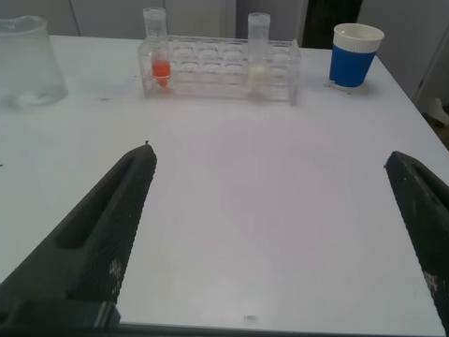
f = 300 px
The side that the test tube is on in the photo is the left.
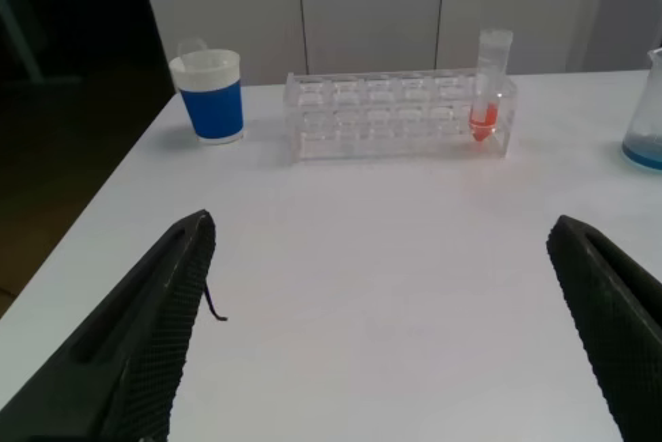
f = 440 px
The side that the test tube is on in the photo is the right.
